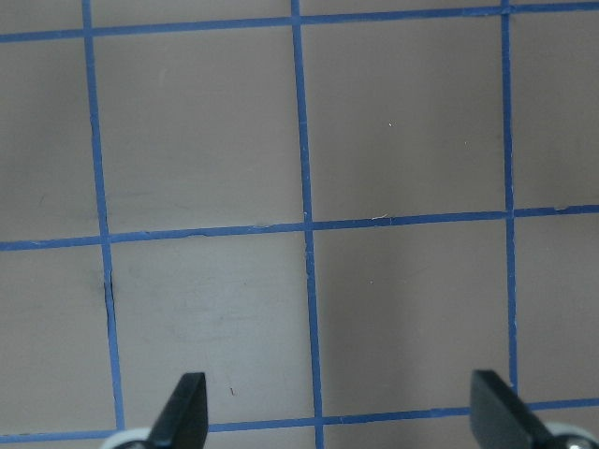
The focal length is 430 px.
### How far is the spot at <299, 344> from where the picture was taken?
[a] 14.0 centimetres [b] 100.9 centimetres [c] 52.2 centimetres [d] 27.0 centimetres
[c]

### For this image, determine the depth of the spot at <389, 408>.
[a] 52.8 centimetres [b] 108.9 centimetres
[a]

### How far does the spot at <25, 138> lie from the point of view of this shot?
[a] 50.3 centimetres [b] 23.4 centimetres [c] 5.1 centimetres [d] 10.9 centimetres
[a]

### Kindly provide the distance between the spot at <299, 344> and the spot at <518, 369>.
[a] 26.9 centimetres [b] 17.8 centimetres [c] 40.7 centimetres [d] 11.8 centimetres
[a]

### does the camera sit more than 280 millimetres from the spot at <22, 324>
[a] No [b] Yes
[b]

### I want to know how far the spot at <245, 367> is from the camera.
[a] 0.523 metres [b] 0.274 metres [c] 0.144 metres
[a]

